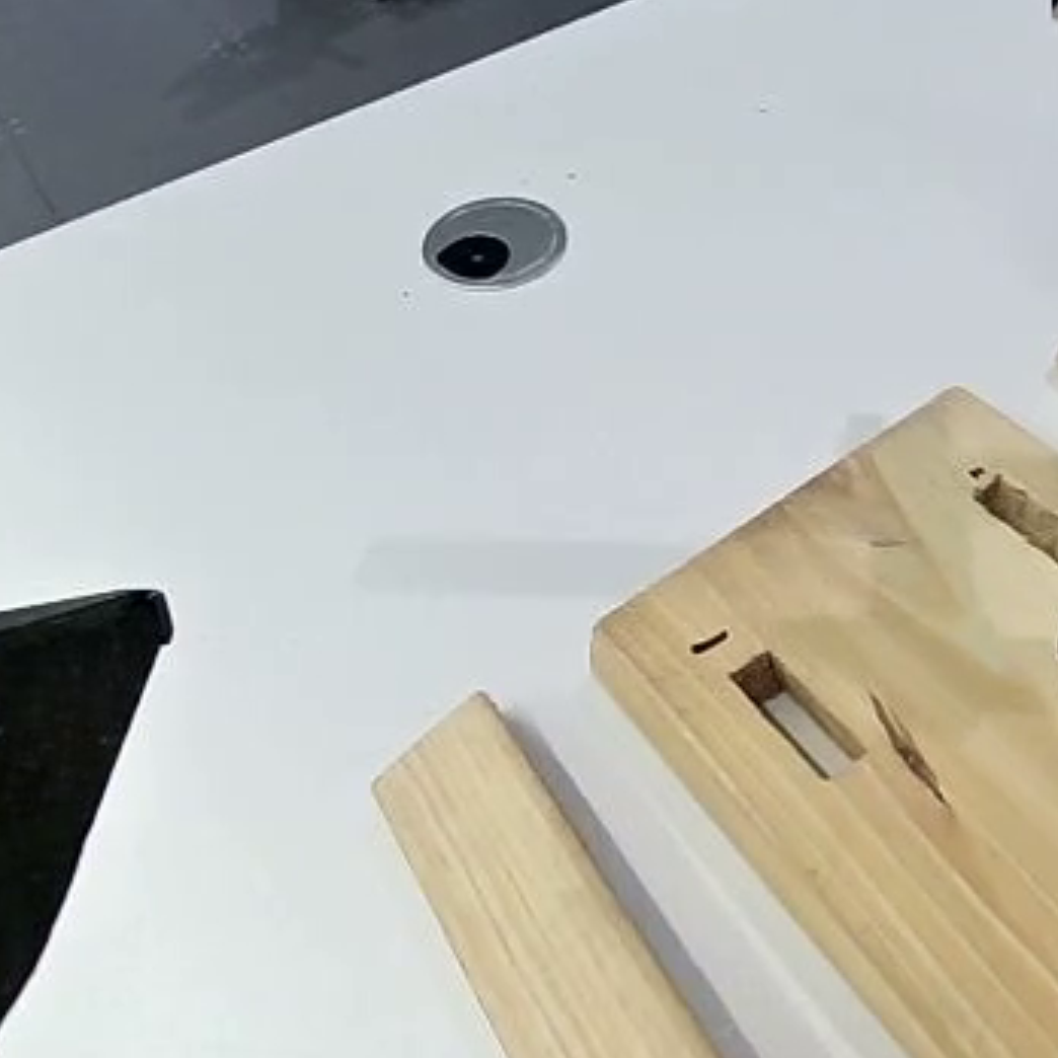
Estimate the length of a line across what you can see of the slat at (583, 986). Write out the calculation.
True size: about 3.4 cm
Edge pixels: (503, 1038), (647, 946)
Size in pixels = sqrt((647 - 503)^2 + (1038 - 946)^2) = 171 px
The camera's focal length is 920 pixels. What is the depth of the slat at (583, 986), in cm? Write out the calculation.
Depth = focal length * true size / size in pixels = 920 * 3.4 / 171 = 18.3 cm
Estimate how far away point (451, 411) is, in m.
0.326
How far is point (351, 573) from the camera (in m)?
0.289
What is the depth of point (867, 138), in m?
0.406
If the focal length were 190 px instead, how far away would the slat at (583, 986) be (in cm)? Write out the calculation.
Depth = focal length * true size / size in pixels = 190 * 3.4 / 171 = 3.8 cm
